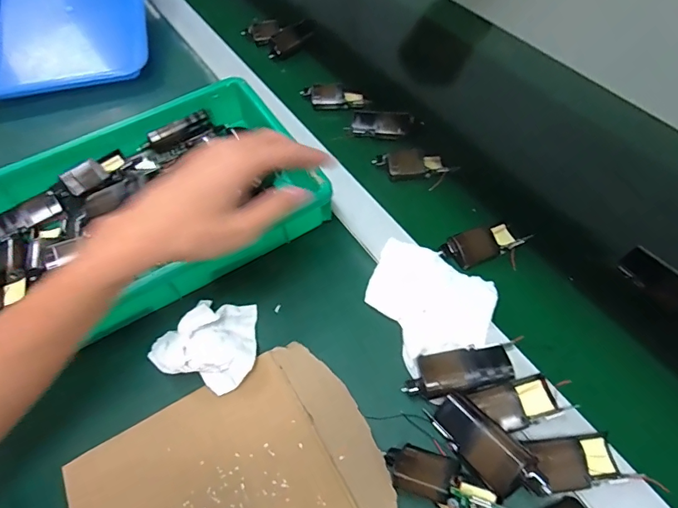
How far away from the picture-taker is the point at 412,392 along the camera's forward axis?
1.247ft

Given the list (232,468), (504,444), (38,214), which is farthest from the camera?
(38,214)

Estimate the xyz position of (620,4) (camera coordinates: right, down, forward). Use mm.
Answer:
(161, -143, 251)

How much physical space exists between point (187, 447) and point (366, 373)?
165mm

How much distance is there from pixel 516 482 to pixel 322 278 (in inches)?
9.77

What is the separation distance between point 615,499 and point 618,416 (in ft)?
0.368

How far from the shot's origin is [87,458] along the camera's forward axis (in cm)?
37.0

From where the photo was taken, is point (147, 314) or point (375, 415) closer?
point (375, 415)

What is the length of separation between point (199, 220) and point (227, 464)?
8.23 inches

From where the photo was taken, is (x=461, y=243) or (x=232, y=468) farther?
(x=461, y=243)

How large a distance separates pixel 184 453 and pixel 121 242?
196mm

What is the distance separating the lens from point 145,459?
1.205ft

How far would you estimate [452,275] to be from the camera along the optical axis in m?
0.442

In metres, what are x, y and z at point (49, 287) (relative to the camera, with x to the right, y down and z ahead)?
(-0.189, 0.022, 0.285)

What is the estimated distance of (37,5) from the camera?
0.781m

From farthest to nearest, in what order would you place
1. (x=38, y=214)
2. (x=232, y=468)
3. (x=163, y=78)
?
(x=163, y=78)
(x=38, y=214)
(x=232, y=468)

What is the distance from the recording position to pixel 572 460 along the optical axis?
0.332 meters

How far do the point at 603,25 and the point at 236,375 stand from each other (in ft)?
1.218

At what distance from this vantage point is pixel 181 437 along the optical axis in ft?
1.235

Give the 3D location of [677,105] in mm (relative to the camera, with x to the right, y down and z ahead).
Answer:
(223, -98, 289)

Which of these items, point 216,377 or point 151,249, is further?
point 216,377

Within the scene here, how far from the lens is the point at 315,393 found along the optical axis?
38.5 cm

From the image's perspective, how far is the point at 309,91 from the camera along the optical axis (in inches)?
25.10
